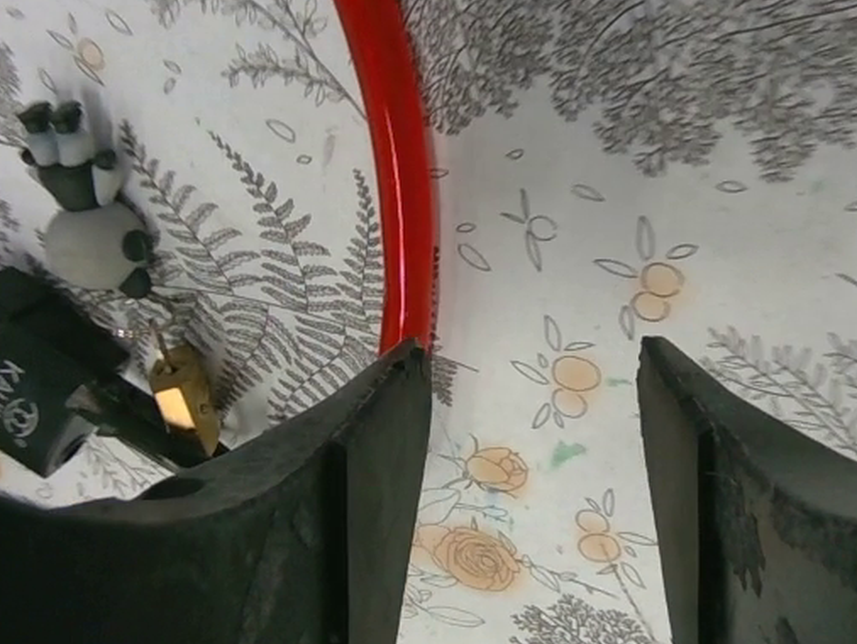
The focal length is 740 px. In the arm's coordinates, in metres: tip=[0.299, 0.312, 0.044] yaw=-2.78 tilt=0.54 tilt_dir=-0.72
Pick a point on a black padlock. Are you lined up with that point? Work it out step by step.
Black padlock: pixel (16, 377)
Where the gripper would land: (578, 277)
Error right in the image ≈ -0.171 m
Error up in the image ≈ -0.041 m
Image right, in the arm's axes = (cos(yaw), sin(yaw)) = (cos(-2.78), sin(-2.78)) = (-0.935, -0.354)
Image up, in the arm's axes = (-sin(yaw), cos(yaw)) = (0.354, -0.935)
Move = error right · image right + error up · image up = -0.171 · (-0.935, -0.354) + (-0.041) · (0.354, -0.935) = (0.145, 0.099) m
New position = tip + move = (0.299, 0.312) + (0.145, 0.099) = (0.444, 0.411) m
Length of the move = √(0.145² + 0.099²) = 0.176 m
Lined up (within 0.02 m)? 0.176 ≥ 0.02, so no
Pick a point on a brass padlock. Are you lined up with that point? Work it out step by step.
Brass padlock: pixel (185, 392)
Where the gripper would land: (578, 277)
Error right in the image ≈ -0.118 m
Error up in the image ≈ -0.045 m
Image right, in the arm's axes = (cos(yaw), sin(yaw)) = (cos(-2.78), sin(-2.78)) = (-0.935, -0.354)
Image up, in the arm's axes = (-sin(yaw), cos(yaw)) = (0.354, -0.935)
Move = error right · image right + error up · image up = -0.118 · (-0.935, -0.354) + (-0.045) · (0.354, -0.935) = (0.094, 0.084) m
New position = tip + move = (0.299, 0.312) + (0.094, 0.084) = (0.393, 0.396) m
Length of the move = √(0.094² + 0.084²) = 0.126 m
Lined up (within 0.02 m)? 0.126 ≥ 0.02, so no
